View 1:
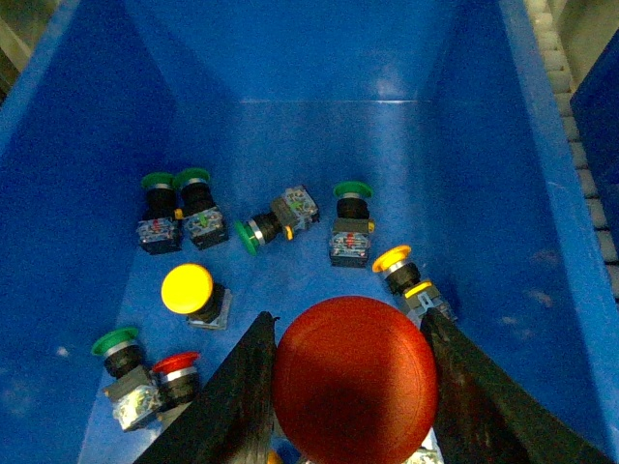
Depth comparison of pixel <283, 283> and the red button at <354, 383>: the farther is pixel <283, 283>.
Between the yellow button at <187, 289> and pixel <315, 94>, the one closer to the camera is the yellow button at <187, 289>.
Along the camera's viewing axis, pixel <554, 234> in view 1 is 19 centimetres out.
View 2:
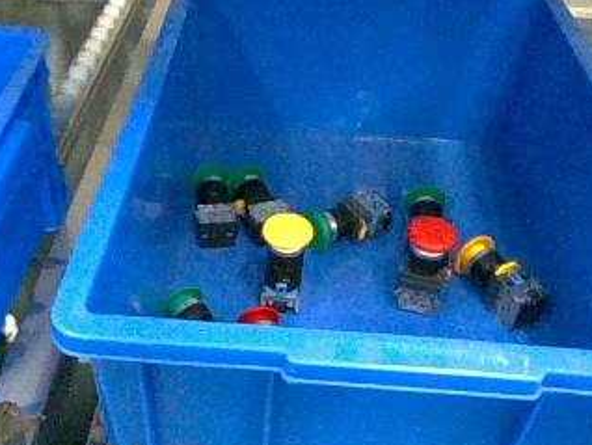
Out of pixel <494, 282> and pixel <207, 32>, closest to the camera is pixel <494, 282>.
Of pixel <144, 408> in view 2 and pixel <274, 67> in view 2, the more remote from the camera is pixel <274, 67> in view 2.
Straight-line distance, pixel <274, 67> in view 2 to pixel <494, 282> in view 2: 32 centimetres.
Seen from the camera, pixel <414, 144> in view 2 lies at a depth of 81 centimetres.
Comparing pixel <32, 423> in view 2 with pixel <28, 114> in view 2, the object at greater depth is pixel <28, 114> in view 2.
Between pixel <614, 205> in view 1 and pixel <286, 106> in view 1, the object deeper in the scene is pixel <286, 106> in view 1.
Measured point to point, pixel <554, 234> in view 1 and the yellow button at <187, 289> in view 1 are 24 centimetres apart.
